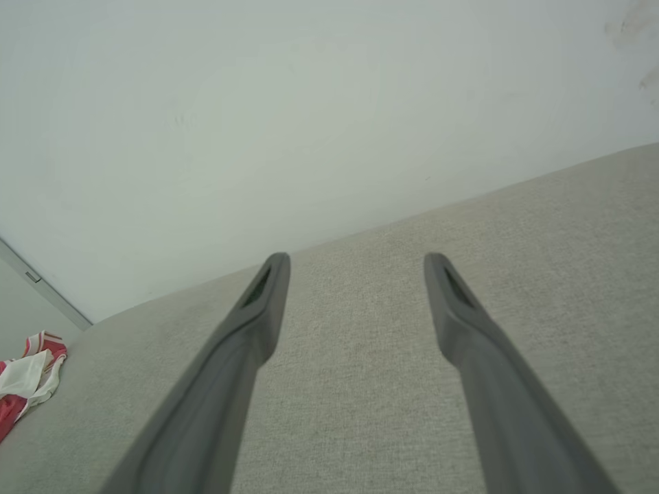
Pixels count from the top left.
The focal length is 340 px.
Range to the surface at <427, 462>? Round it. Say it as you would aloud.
Nineteen centimetres
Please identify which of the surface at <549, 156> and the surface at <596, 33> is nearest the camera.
The surface at <596, 33>
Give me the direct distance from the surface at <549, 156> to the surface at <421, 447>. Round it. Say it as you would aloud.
Fifty-five centimetres
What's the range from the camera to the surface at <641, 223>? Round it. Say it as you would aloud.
Twenty-six centimetres
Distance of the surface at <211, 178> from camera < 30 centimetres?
No
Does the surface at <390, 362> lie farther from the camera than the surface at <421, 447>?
Yes
